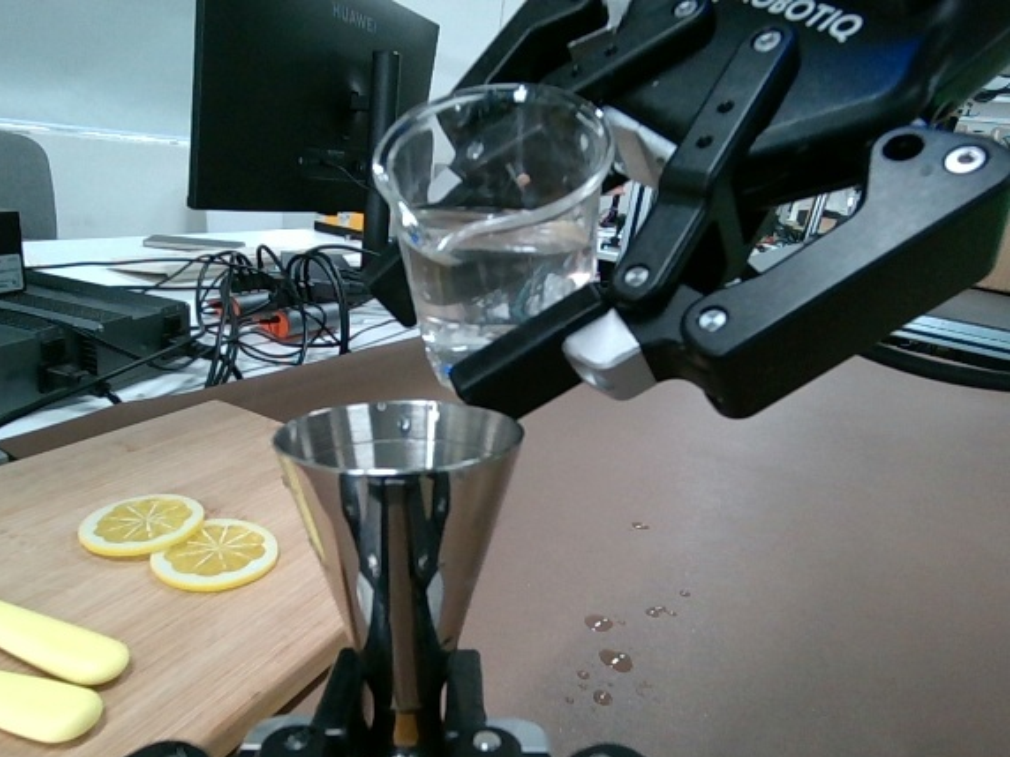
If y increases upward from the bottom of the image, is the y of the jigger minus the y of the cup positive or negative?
negative
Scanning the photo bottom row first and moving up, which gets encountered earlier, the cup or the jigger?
the jigger
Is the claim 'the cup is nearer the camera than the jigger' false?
yes
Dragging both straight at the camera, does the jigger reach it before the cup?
yes
